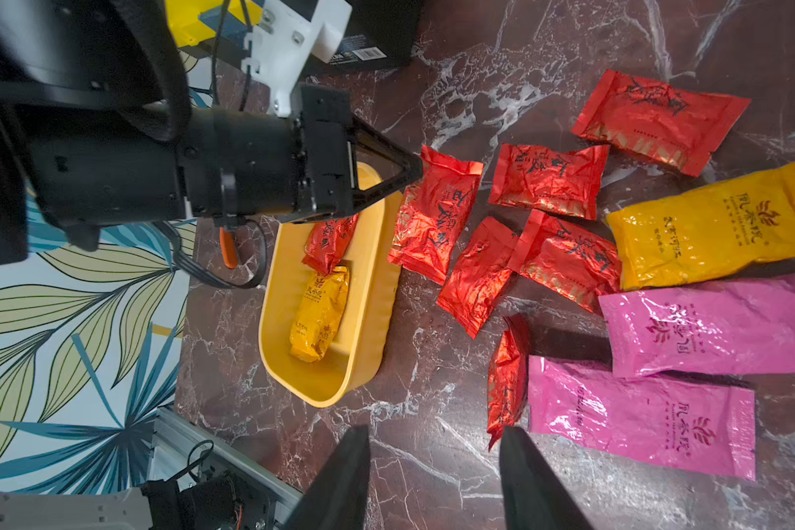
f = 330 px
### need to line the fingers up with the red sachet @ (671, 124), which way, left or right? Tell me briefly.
Right, as far as I can tell.

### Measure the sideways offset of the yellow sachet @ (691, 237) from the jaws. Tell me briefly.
Estimate: 0.170 metres right.

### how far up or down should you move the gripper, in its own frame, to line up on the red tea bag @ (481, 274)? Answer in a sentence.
Shift 0.065 metres down.

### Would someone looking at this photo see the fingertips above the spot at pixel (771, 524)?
Yes.

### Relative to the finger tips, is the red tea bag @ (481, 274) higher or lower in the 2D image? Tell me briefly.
In the 2D image, the red tea bag @ (481, 274) appears higher than the finger tips.

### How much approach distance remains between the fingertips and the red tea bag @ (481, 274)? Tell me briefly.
Approximately 0.205 metres.

